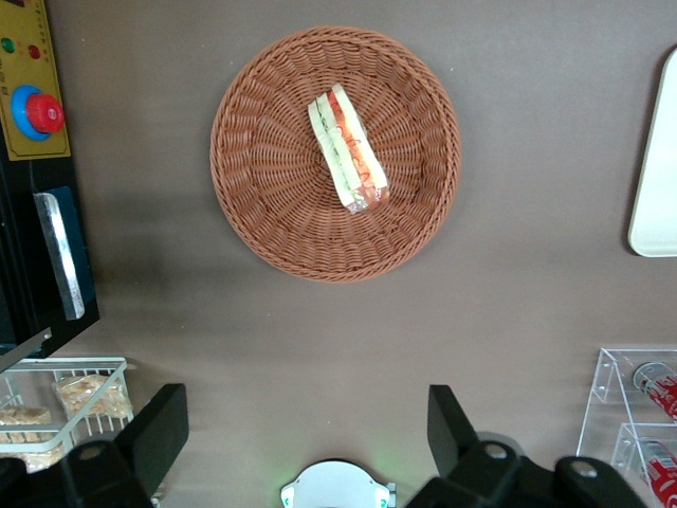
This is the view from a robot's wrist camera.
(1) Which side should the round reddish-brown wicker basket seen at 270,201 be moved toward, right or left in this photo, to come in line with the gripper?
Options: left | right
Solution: right
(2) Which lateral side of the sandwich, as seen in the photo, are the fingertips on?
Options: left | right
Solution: left
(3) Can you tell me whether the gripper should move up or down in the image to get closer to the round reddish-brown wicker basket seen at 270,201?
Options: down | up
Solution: up
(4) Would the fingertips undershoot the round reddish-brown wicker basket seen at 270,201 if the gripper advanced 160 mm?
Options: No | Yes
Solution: Yes
